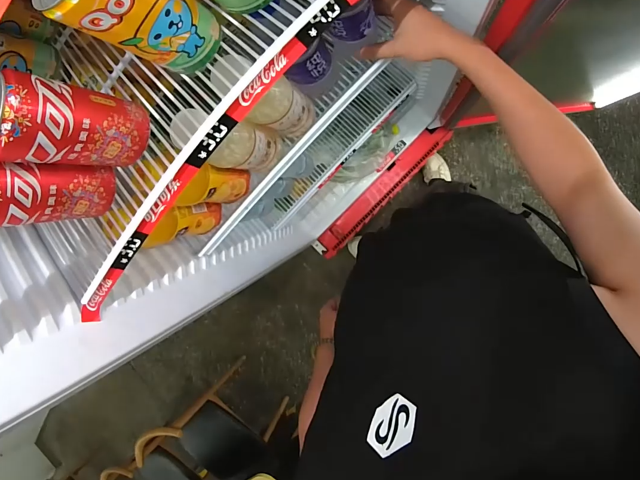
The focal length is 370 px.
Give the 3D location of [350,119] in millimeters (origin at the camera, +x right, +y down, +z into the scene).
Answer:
(76, -301, 886)

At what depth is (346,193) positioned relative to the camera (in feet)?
3.784

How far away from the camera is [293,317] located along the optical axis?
5.406 ft

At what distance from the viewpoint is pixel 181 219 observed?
0.427 m

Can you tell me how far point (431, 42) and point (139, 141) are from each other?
12.95 inches

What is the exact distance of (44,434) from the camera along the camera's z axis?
223.7 cm

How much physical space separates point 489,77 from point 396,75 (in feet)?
1.589

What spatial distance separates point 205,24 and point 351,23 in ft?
0.650

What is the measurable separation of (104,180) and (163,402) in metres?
2.051

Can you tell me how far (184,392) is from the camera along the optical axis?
1842 mm

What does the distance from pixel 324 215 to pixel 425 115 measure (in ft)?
1.489

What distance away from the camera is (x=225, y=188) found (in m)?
0.445

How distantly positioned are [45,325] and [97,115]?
0.196m

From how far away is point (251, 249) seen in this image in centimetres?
75.4

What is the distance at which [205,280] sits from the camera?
54.5cm

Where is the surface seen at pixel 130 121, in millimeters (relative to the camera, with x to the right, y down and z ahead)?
(-143, -88, 241)

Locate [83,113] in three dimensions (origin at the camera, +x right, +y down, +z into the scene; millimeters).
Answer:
(-153, -80, 192)

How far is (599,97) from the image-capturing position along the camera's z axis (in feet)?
2.948
